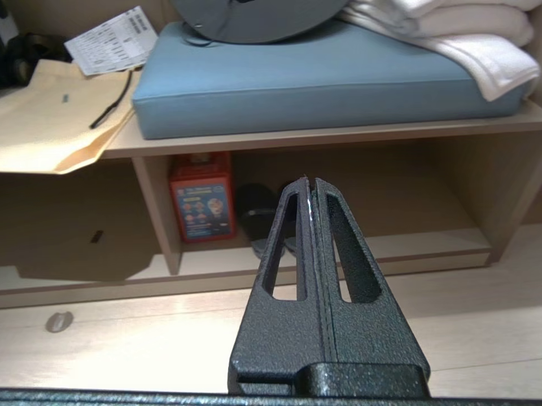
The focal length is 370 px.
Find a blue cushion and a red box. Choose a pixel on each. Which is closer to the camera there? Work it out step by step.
Blue cushion: pixel (338, 78), depth ~ 64.2 cm
Red box: pixel (200, 178), depth ~ 83.8 cm
Compare the depths: 64.2 < 83.8
Closer to the camera: blue cushion
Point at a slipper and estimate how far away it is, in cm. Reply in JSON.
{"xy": [256, 199], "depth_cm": 101.4}
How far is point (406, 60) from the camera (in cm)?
67.8
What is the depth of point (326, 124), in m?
0.676
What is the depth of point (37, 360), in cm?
79.3
